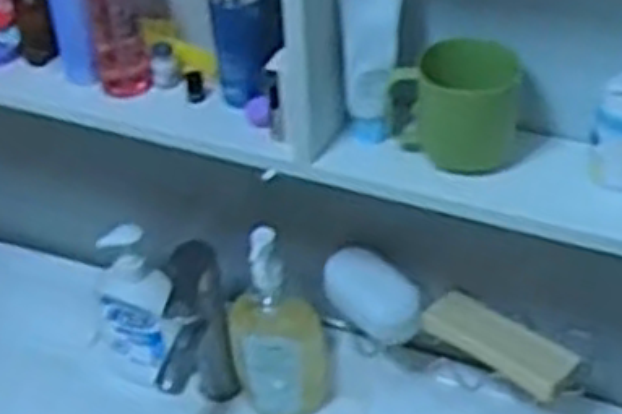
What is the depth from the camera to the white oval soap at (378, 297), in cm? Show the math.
Edges: (327, 258), (417, 332)
Real span across the view: about 10.7 cm
Span in the image = sqrt((417 - 327)^2 + (332 - 258)^2) = 117 px
Focal length: about 1070 px
Distance = focal length * real span / span in the image = 1070 * 10.7 / 117 = 97.9 cm
